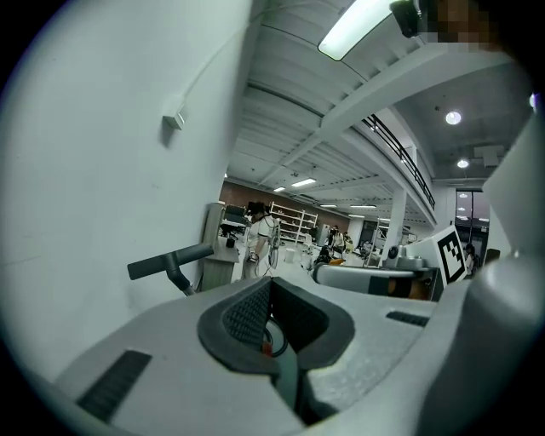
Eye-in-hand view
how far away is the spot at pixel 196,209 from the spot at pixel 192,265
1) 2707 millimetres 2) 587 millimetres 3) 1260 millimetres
2
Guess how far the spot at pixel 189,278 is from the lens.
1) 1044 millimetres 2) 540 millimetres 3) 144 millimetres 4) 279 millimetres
1
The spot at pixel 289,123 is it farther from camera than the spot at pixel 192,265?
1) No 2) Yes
2
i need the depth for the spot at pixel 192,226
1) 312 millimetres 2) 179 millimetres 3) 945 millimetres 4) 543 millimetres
3
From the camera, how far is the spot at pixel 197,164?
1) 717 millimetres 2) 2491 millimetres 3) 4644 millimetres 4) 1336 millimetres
1
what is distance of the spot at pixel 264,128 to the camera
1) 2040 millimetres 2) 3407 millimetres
1
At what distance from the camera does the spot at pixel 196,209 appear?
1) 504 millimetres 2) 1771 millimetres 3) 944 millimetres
3
